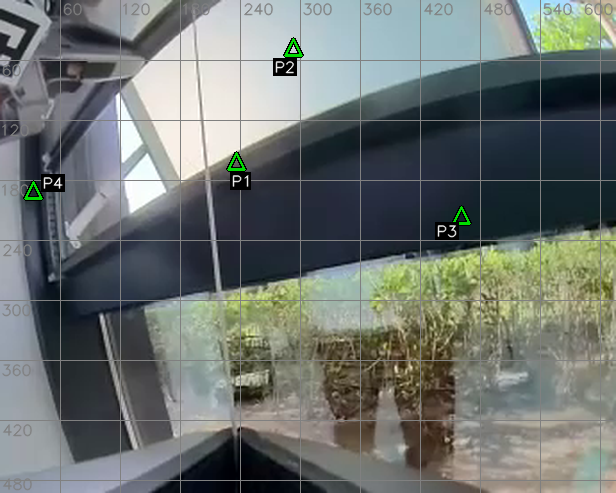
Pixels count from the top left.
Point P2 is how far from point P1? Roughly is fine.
about 439mm
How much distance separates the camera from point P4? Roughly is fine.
about 345mm
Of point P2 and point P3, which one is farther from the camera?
point P2
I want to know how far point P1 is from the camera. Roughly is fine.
about 194mm
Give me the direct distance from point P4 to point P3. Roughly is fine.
about 622mm
